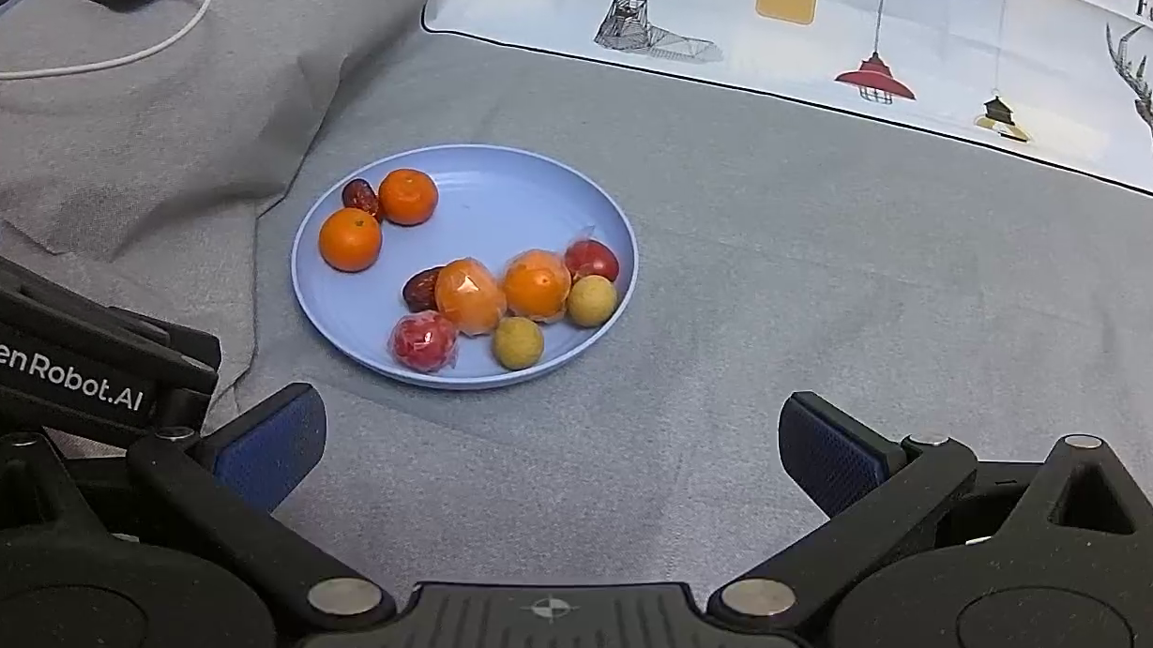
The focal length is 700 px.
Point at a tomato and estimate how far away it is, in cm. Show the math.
Position in the image: (426, 343)
Edges: (389, 342), (457, 342)
Size in the image = 457 - 389 = 68 px
Real size ≈ 3.4 cm
Distance from the camera = focal length * real size / size in the image = 700 * 3.4 / 68 = 35.0 cm
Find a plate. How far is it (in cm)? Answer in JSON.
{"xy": [504, 203], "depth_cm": 44.9}
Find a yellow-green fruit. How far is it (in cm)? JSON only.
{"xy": [520, 339], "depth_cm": 34.7}
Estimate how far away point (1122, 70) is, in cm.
55.6
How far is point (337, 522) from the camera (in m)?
0.285
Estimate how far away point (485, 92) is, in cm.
56.7
